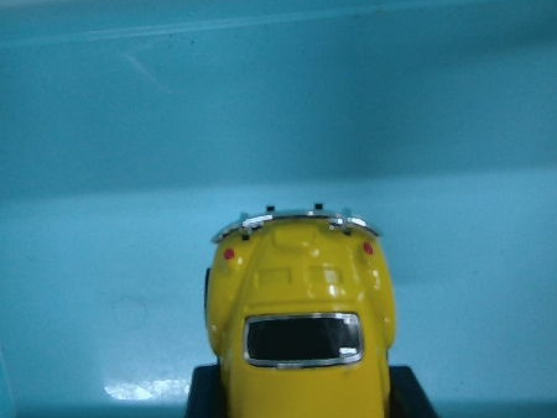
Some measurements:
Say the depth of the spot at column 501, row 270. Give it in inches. 8.8
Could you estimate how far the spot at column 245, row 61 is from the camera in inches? 8.1
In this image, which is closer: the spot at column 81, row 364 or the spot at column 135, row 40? spot at column 135, row 40
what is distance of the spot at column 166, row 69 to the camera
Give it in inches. 8.3
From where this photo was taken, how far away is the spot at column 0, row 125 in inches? 8.8
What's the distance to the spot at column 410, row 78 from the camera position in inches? 8.0
